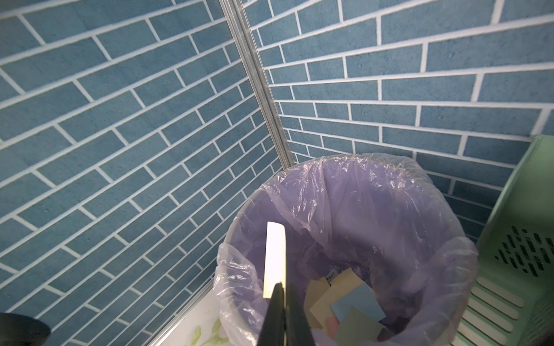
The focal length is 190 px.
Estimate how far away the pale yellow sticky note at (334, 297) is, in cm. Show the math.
True size ≈ 10.6 cm
Edge pixels: (318, 321), (353, 272)
Size in pixels = √((353 - 318)² + (321 - 272)²) = 60 px
Depth = focal length · true size / size in pixels = 190 · 10.6 / 60 = 33.6 cm
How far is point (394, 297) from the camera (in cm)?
29.7
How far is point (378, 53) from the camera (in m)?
0.307
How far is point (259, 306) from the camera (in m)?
0.190
